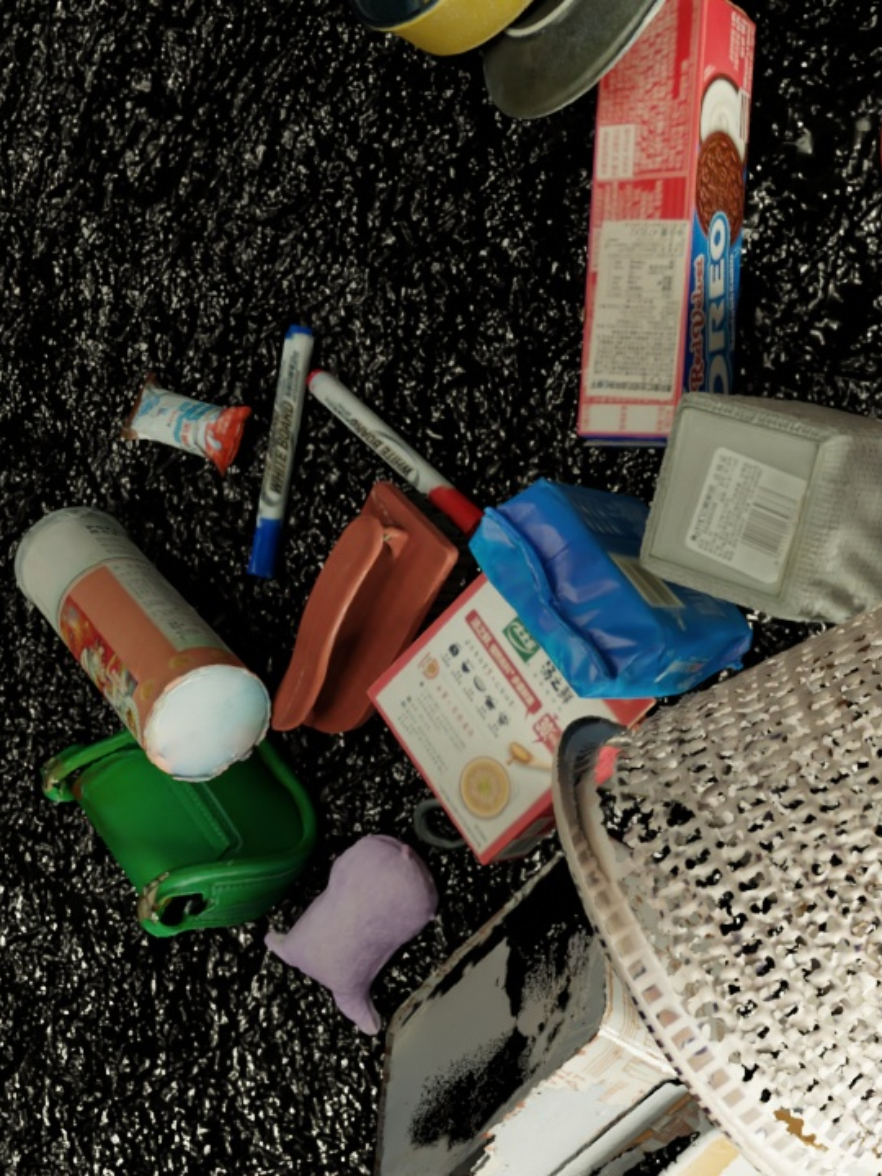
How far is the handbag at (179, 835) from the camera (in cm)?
83.6
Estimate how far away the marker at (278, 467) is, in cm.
86.3
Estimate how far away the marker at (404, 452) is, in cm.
81.9
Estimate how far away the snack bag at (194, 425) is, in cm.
89.8
